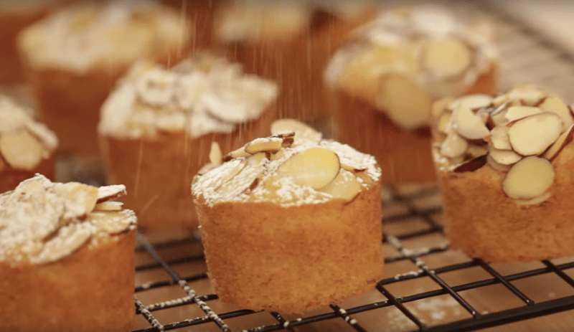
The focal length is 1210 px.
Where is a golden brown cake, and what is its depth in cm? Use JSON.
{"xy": [290, 221], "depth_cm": 34.9}
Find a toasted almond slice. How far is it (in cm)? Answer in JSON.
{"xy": [311, 167], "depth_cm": 35.2}
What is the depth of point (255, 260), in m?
0.356
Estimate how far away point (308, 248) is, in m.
0.353
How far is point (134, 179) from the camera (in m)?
0.442
